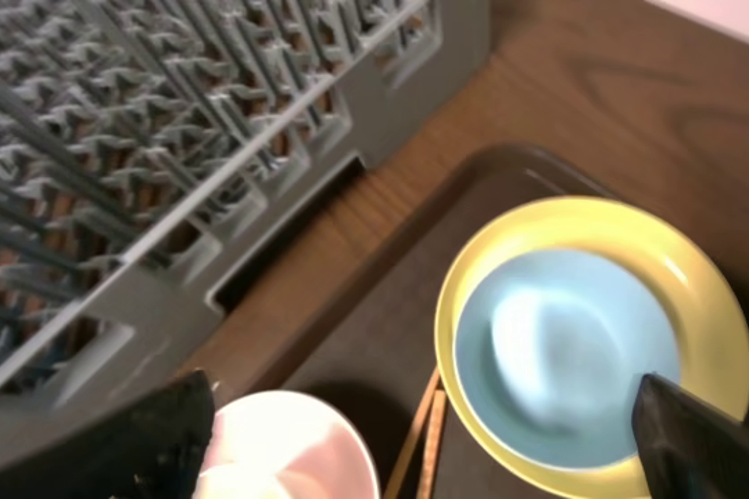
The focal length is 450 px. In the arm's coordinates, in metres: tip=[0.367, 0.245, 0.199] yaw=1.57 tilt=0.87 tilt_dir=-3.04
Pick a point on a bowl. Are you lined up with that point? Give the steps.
Bowl: at (565, 333)
Where the gripper would land if lowered vertically: (457, 441)
Offset right in the picture ≈ 0.071 m
Offset up in the picture ≈ 0.063 m
Picture right, in the arm's axes = (cos(yaw), sin(yaw)) = (cos(1.57), sin(1.57)) = (0.001, 1.000)
Picture up, in the arm's axes = (-sin(yaw), cos(yaw)) = (-1.000, 0.001)
Move = offset right × picture right + offset up × picture up = 0.071 × (0.001, 1.000) + 0.063 × (-1.000, 0.001) = (-0.063, 0.071) m
Target = tip + move = (0.367, 0.245) + (-0.063, 0.071) = (0.304, 0.316) m
Distance to move = √((-0.063)² + 0.071²) = 0.095 m
Lined up (within 0.02 m)? 0.095 ≥ 0.02, so no
